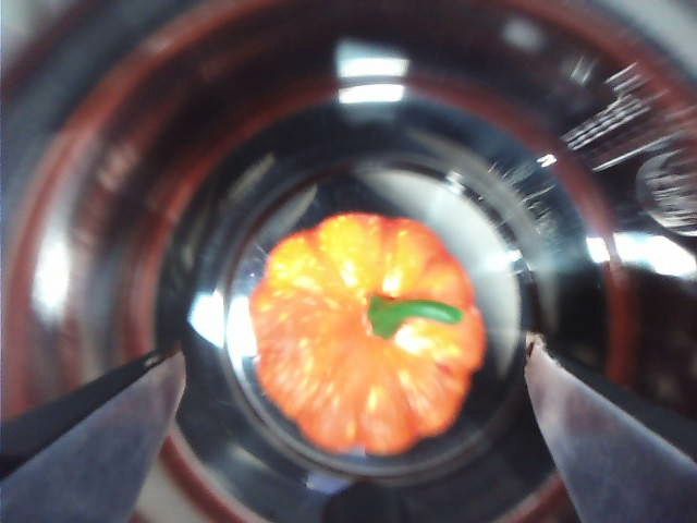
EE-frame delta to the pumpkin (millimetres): 3 right, 4 up, 14 forward
